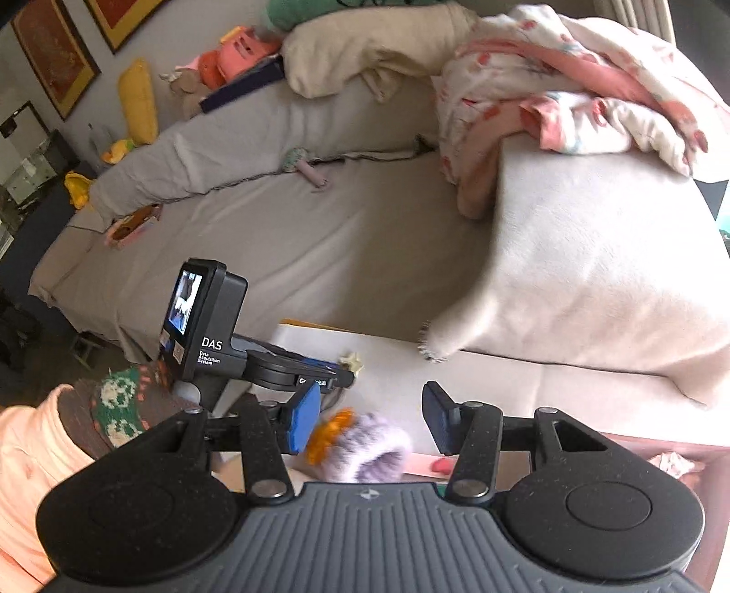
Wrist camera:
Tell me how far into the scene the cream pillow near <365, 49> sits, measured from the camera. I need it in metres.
0.569
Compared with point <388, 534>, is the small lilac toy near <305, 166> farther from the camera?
Yes.
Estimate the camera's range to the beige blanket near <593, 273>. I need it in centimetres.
21.4
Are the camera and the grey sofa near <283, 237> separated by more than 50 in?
No.
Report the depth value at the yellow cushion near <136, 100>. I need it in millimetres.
990
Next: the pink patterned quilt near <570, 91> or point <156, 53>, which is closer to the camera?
pink patterned quilt near <570, 91>
